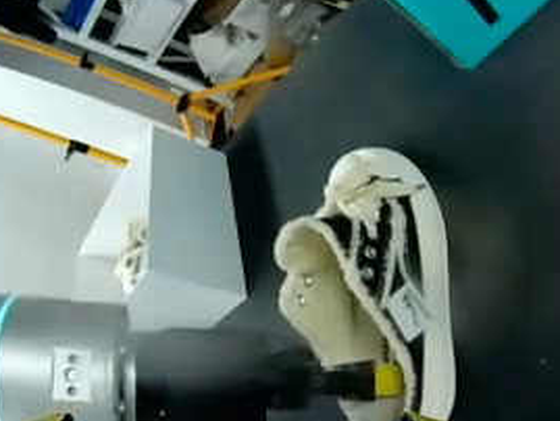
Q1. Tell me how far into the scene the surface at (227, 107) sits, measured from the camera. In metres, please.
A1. 2.585 metres

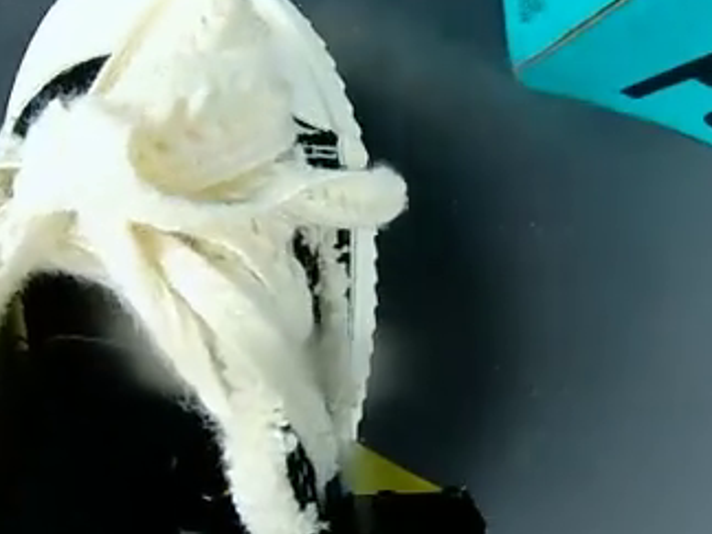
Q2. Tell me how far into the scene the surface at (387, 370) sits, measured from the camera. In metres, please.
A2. 0.206 metres

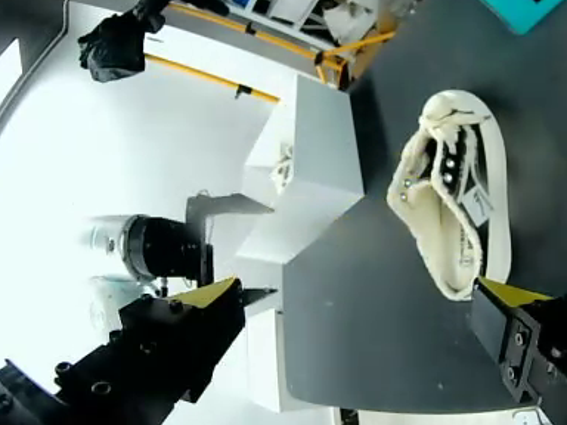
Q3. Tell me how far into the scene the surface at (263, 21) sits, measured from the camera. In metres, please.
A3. 2.127 metres

